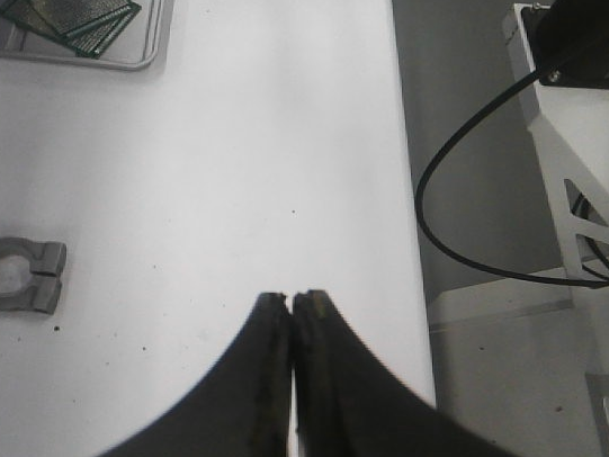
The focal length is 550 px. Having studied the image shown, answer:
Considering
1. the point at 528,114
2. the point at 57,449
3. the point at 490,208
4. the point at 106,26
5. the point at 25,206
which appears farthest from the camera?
the point at 490,208

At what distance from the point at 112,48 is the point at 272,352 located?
13.75 inches

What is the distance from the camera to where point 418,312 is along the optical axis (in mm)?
342

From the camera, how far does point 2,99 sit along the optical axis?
1.166 feet

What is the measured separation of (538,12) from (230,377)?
46.7 cm

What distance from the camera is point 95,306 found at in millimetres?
310

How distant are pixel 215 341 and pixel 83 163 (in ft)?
0.464

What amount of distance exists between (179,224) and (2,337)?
0.367 feet

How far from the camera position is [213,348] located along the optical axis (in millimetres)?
312

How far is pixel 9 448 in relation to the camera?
0.905ft

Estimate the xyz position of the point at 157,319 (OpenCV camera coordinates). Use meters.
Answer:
(-0.083, 0.051, 0.313)

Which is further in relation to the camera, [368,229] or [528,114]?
[528,114]

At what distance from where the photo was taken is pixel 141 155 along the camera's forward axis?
0.355 meters

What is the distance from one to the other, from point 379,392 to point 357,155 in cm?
31.2

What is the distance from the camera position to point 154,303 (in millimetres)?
317

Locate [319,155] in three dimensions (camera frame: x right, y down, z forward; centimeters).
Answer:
(1.0, -5.0, 37.8)

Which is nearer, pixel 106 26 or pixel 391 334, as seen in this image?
pixel 391 334

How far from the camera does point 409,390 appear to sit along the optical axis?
82mm

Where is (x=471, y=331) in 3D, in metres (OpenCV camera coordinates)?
(0.220, 0.135, 0.746)

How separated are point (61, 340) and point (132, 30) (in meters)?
0.225

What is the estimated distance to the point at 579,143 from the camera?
439 mm

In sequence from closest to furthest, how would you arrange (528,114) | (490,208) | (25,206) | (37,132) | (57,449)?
(57,449) → (25,206) → (37,132) → (528,114) → (490,208)

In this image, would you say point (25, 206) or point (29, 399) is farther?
point (25, 206)
